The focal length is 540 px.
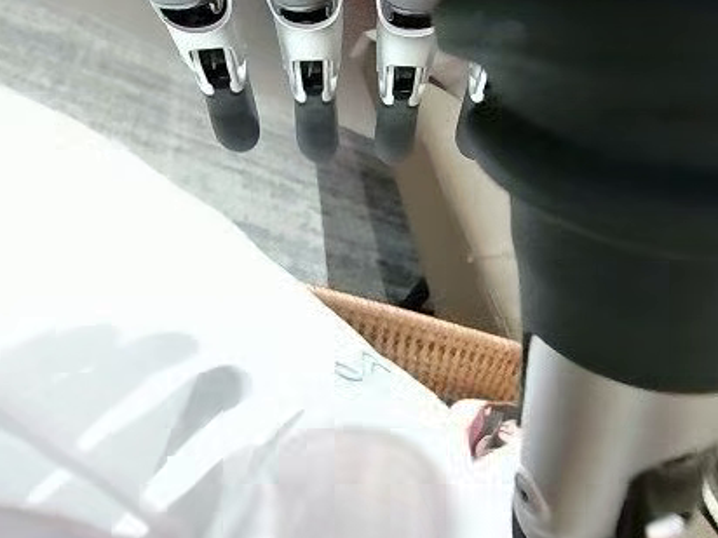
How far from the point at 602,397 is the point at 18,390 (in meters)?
0.16

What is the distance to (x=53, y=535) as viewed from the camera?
0.548 ft

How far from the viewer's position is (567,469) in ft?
0.24

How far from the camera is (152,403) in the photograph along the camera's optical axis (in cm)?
17.2

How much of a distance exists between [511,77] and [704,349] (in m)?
0.04

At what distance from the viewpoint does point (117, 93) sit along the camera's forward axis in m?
0.69

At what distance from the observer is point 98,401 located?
166mm

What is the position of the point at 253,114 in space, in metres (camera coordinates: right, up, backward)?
(-0.034, 0.050, -0.171)

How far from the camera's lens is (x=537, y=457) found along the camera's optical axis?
77mm

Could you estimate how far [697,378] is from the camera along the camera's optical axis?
0.06 m

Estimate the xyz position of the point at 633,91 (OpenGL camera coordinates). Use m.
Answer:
(0.025, 0.016, -0.049)

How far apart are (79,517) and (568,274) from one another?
16.2 centimetres

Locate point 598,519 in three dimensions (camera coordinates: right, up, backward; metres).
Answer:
(0.033, -0.034, -0.074)

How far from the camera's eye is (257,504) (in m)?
0.15

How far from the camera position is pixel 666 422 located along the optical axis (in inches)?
2.54

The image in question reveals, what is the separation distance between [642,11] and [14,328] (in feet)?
0.58

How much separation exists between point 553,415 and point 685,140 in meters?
0.04

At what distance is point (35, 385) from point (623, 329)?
0.17 meters
